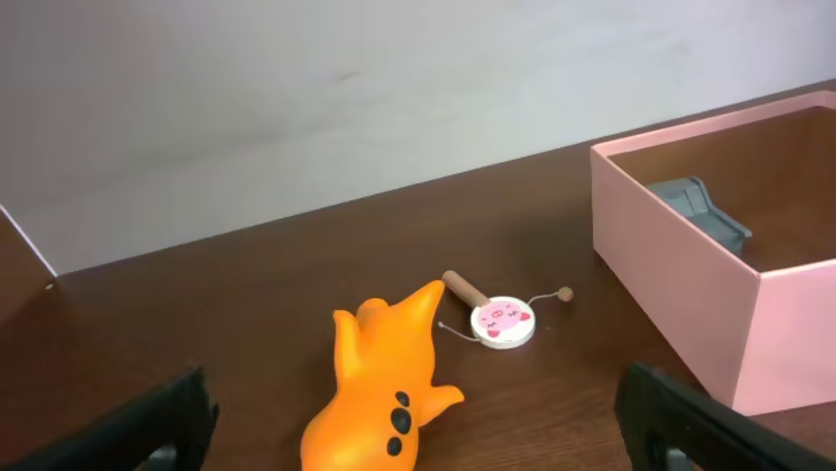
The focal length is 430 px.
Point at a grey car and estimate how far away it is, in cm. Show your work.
Location: (702, 208)
Edge pixels: (669, 181), (746, 239)
Size in pixels = √((746 - 669)² + (239 - 181)²) = 96 px
True size ≈ 6.3 cm
Distance from the camera = focal length · true size / size in pixels = 430 · 6.3 / 96 = 28.2 cm
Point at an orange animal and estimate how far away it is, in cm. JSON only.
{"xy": [391, 385], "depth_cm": 24.2}
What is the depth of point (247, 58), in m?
0.533
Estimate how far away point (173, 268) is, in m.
0.578
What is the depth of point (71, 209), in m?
0.604
